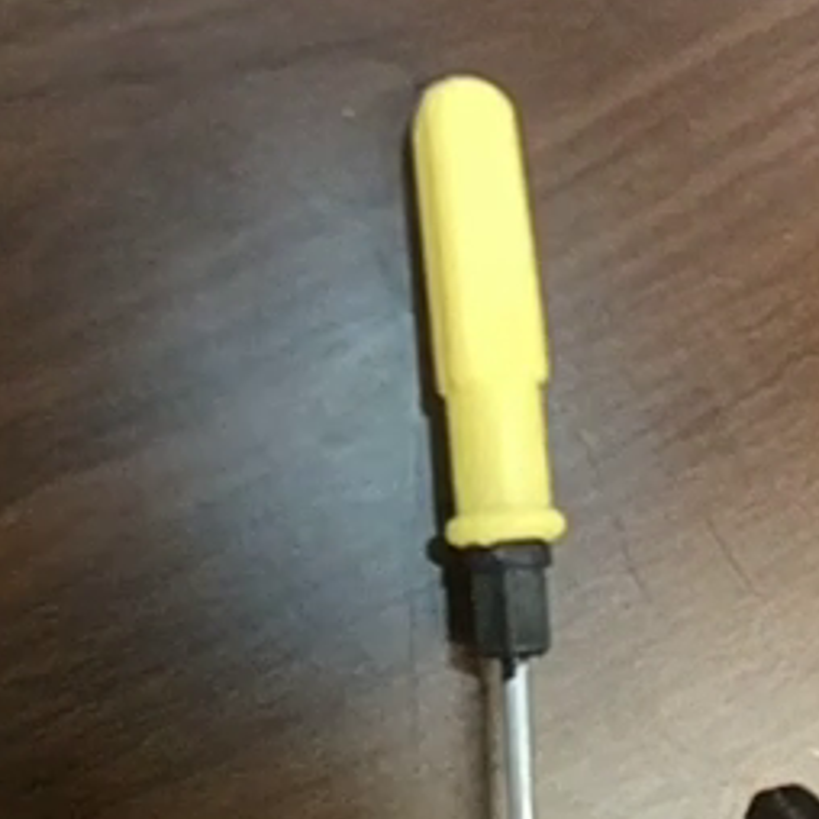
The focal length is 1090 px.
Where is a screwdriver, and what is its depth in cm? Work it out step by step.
Position in the image: (478, 269)
Edge pixels: (454, 518), (553, 507)
Apparent size = √((553 - 454)² + (518 - 507)²) = 100 px
Real size ≈ 1.6 cm
Depth = focal length · real size / apparent size = 1090 · 1.6 / 100 = 17.4 cm
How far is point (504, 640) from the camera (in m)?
0.16
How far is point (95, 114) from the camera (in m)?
0.20
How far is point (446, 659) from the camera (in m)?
0.17
